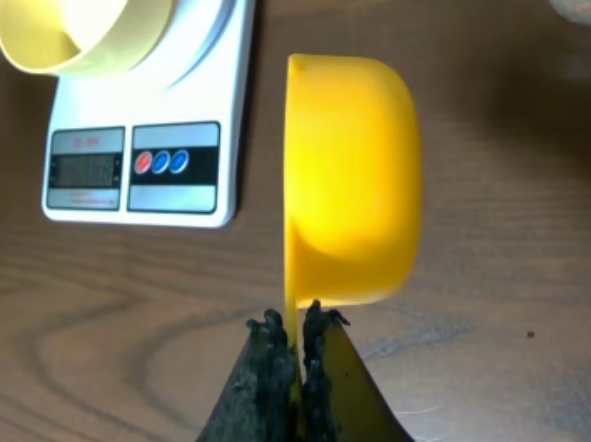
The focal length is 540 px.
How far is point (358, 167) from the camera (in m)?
0.10
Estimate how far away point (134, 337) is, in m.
0.34
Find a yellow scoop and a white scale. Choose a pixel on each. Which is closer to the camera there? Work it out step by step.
Yellow scoop: at (354, 152), depth ≈ 9.9 cm
White scale: at (146, 122), depth ≈ 34.7 cm
Depths: 9.9 < 34.7
Closer to the camera: yellow scoop
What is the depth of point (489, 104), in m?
0.28
